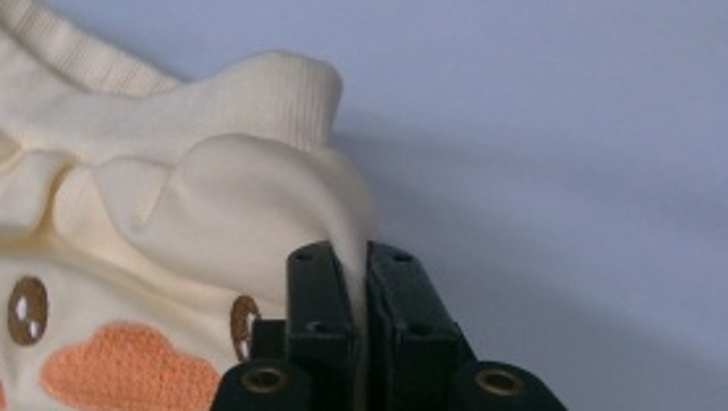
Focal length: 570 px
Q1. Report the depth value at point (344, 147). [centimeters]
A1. Roughly 20.3 centimeters

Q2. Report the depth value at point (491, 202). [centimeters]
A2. Roughly 18.5 centimeters

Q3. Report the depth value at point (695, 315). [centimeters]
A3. Roughly 16.2 centimeters

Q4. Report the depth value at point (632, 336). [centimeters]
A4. Roughly 16.1 centimeters

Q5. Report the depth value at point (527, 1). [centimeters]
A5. Roughly 22.3 centimeters

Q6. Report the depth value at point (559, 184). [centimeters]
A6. Roughly 18.6 centimeters

